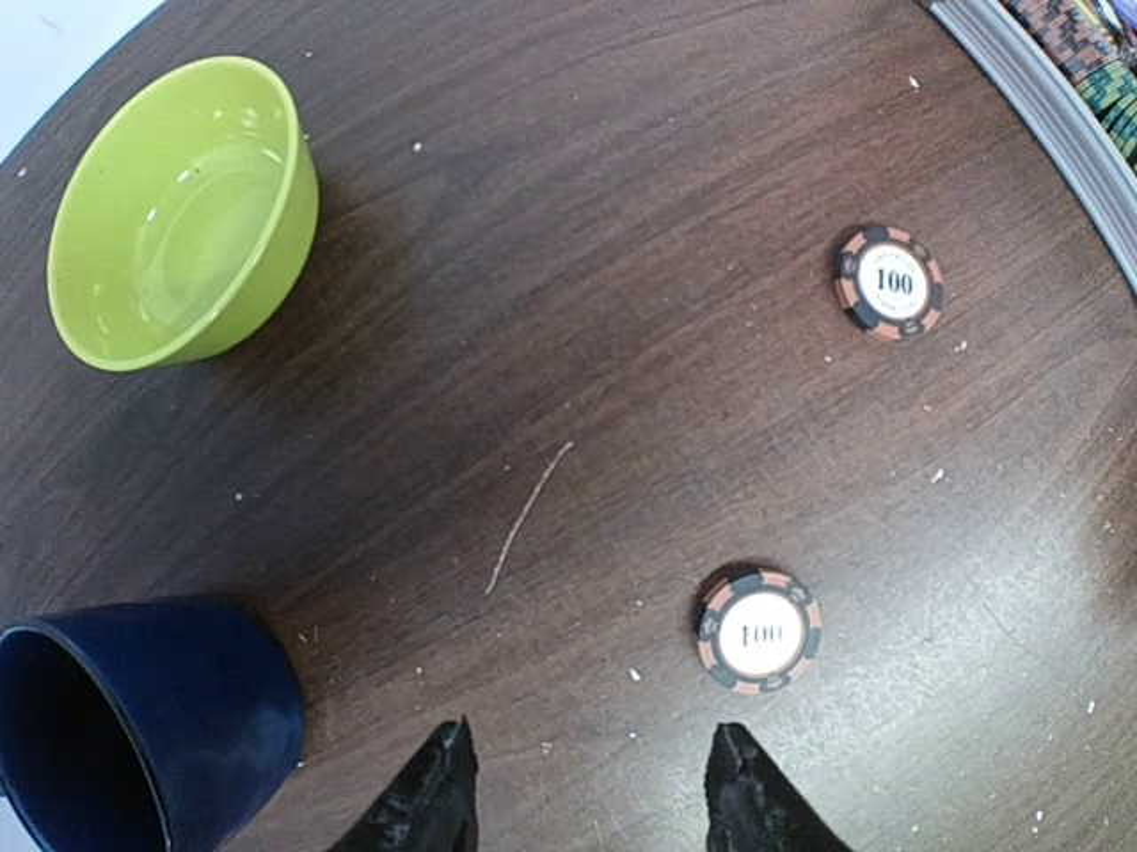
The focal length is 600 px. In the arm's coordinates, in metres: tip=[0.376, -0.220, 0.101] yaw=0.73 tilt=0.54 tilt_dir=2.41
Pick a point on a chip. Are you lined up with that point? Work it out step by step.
Chip: pixel (759, 622)
Going straight down, the gripper lands at: (609, 641)
Gap right in the image ≈ 0.047 m
Gap up in the image ≈ 0.006 m
Image right, in the arm's axes = (cos(yaw), sin(yaw)) = (cos(0.73), sin(0.73)) = (0.745, 0.667)
Image up, in the arm's axes = (-sin(yaw), cos(yaw)) = (-0.667, 0.745)
Move = gap right · image right + gap up · image up = 0.047 · (0.745, 0.667) + 0.006 · (-0.667, 0.745) = (0.031, 0.036) m
Target = tip + move = (0.376, -0.220) + (0.031, 0.036) = (0.407, -0.184) m
Length of the move = √(0.031² + 0.036²) = 0.048 m
Lined up (within 0.02 m)? 0.048 ≥ 0.02, so no
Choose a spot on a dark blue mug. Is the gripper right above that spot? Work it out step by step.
Dark blue mug: pixel (151, 717)
Going straight down, the gripper lands at: (609, 641)
Gap right in the image ≈ -0.108 m
Gap up in the image ≈ -0.013 m
Image right, in the arm's axes = (cos(yaw), sin(yaw)) = (cos(0.73), sin(0.73)) = (0.745, 0.667)
Image up, in the arm's axes = (-sin(yaw), cos(yaw)) = (-0.667, 0.745)
Move = gap right · image right + gap up · image up = -0.108 · (0.745, 0.667) + (-0.013) · (-0.667, 0.745) = (-0.072, -0.082) m
Target = tip + move = (0.376, -0.220) + (-0.072, -0.082) = (0.304, -0.302) m
Length of the move = √((-0.072)² + (-0.082)²) = 0.109 m
Lined up (within 0.02 m)? 0.109 ≥ 0.02, so no
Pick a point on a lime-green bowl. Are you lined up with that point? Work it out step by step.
Lime-green bowl: pixel (183, 231)
Going straight down, the gripper lands at: (609, 641)
Gap right in the image ≈ -0.165 m
Gap up in the image ≈ 0.147 m
Image right, in the arm's axes = (cos(yaw), sin(yaw)) = (cos(0.73), sin(0.73)) = (0.745, 0.667)
Image up, in the arm's axes = (-sin(yaw), cos(yaw)) = (-0.667, 0.745)
Move = gap right · image right + gap up · image up = -0.165 · (0.745, 0.667) + 0.147 · (-0.667, 0.745) = (-0.221, -0.001) m
Target = tip + move = (0.376, -0.220) + (-0.221, -0.001) = (0.155, -0.221) m
Length of the move = √((-0.221)² + (-0.001)²) = 0.221 m
Lined up (within 0.02 m)? 0.221 ≥ 0.02, so no
